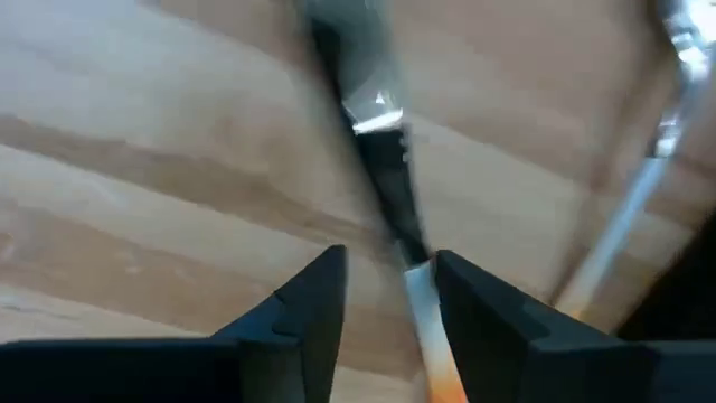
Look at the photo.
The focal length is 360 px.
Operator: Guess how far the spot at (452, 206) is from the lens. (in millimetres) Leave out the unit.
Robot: 107
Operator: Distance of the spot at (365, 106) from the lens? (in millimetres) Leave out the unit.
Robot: 91
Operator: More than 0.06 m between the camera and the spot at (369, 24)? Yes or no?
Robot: yes
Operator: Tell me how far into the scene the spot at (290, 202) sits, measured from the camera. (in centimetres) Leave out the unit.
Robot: 10.3
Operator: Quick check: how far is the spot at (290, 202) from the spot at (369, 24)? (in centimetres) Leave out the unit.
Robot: 5.1
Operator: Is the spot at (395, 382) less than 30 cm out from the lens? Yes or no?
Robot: yes
